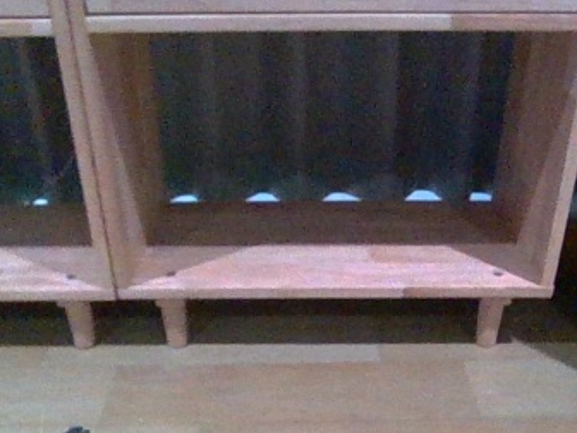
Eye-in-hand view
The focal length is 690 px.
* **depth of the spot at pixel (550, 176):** 91.0cm
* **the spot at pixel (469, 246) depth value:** 102.5cm
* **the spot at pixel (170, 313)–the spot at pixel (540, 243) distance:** 52.9cm
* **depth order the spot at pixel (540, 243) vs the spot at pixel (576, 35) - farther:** the spot at pixel (540, 243)
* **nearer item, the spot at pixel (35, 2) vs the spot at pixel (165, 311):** the spot at pixel (35, 2)
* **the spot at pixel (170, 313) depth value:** 96.6cm
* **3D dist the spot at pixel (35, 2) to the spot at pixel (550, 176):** 65.9cm
